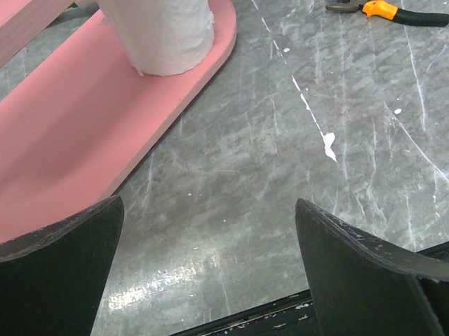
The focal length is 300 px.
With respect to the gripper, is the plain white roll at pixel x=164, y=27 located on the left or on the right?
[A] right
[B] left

B

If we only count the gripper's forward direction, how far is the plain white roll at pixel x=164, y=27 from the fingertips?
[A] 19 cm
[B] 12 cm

A

